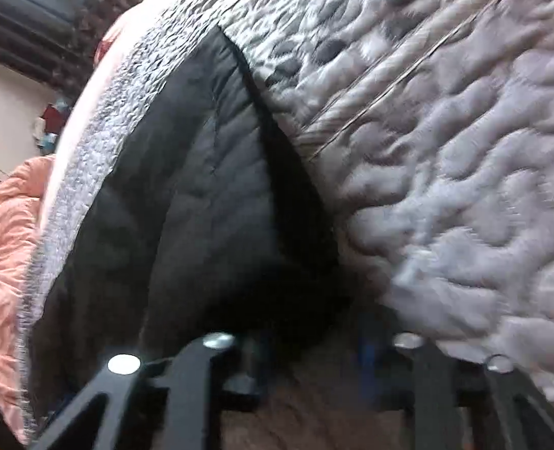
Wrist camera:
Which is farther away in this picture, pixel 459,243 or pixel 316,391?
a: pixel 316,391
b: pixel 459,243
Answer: a
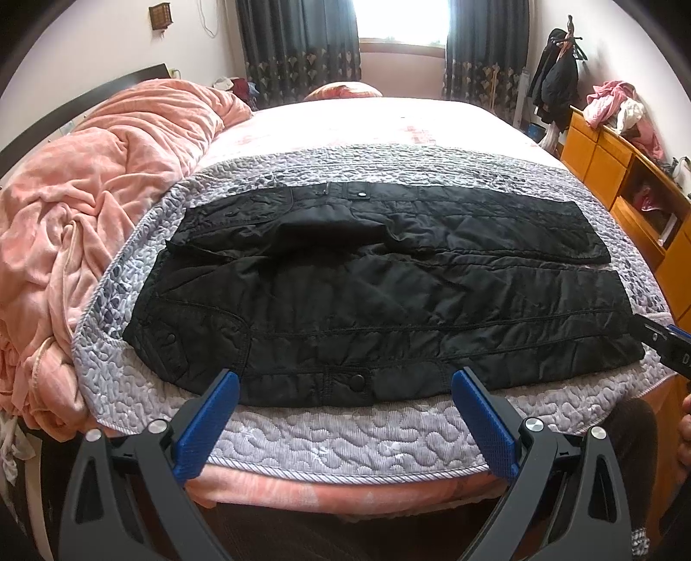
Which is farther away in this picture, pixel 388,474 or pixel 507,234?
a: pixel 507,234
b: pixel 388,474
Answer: a
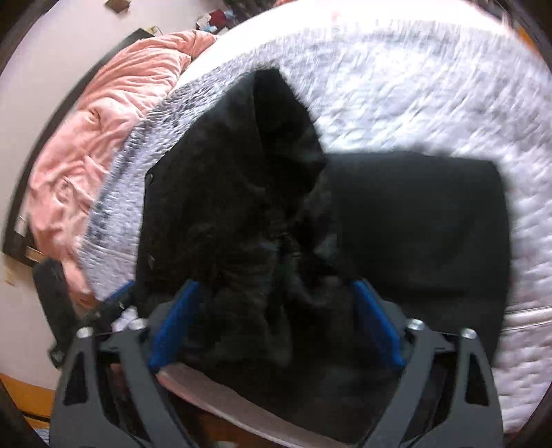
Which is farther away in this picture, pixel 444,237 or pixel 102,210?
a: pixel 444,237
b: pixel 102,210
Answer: b
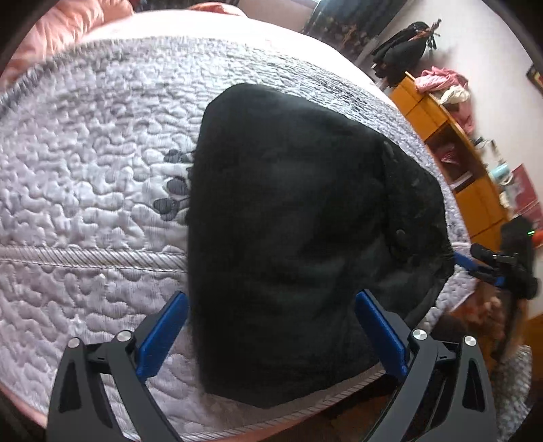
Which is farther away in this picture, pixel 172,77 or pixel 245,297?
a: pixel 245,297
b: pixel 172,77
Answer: b
